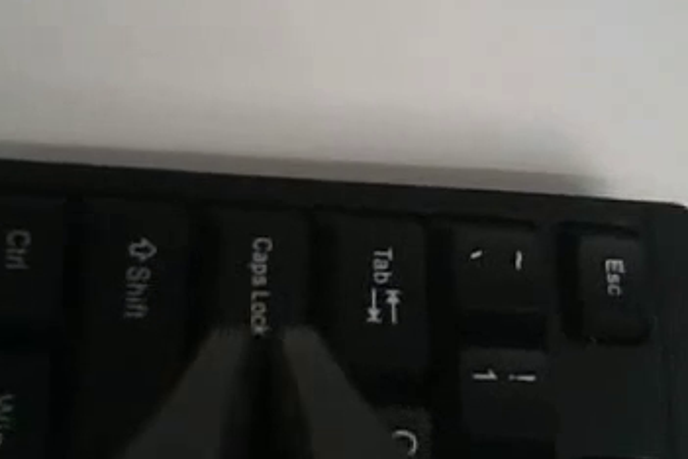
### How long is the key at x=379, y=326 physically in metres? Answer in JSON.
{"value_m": 0.025}

